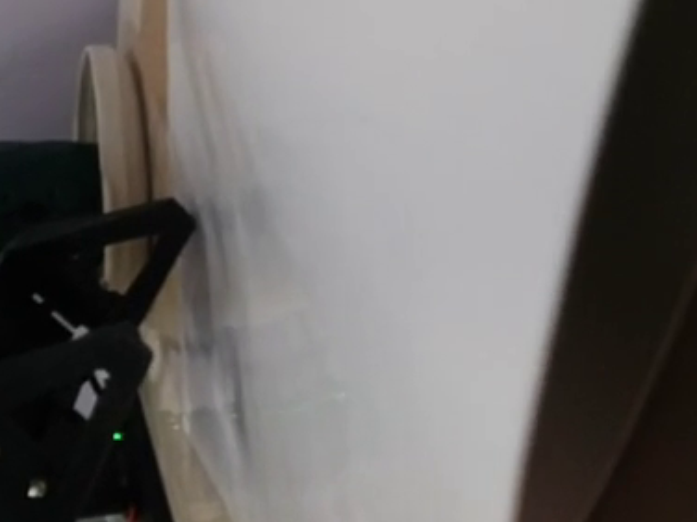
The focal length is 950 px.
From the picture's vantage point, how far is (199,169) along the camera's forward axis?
0.38 meters

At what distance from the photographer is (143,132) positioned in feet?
1.73

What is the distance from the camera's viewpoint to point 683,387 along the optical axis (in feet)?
0.39

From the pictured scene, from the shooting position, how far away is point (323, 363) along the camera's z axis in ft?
0.79

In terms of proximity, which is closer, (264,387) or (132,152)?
(264,387)

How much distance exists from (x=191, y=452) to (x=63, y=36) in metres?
0.38

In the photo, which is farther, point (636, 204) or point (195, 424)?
point (195, 424)

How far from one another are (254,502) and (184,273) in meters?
0.14

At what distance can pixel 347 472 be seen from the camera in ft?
0.75

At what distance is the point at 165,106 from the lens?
0.47 metres

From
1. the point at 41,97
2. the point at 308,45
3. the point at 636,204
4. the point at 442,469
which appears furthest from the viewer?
the point at 41,97

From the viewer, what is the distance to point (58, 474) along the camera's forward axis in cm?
31.1

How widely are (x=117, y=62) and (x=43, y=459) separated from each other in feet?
1.01

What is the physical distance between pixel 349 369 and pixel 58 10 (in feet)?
1.78

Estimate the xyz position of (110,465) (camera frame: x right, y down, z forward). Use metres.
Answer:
(-0.157, 0.134, 0.611)

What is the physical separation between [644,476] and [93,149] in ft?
1.78

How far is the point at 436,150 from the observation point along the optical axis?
163mm

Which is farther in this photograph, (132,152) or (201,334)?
(132,152)

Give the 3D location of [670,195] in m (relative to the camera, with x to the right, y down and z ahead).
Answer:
(0.039, -0.008, 0.111)

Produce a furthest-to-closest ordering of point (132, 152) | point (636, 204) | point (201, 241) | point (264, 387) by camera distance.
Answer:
point (132, 152) > point (201, 241) > point (264, 387) > point (636, 204)

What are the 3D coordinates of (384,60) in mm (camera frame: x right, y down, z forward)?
(7, -40, 184)

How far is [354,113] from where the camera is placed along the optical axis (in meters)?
0.20

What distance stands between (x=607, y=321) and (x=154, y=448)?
0.49 metres
